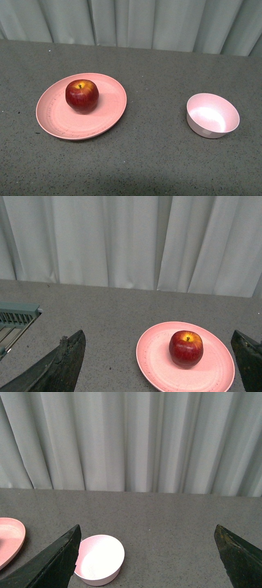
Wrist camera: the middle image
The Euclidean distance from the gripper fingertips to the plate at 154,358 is 0.34 m.
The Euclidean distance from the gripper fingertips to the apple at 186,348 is 0.29 m.
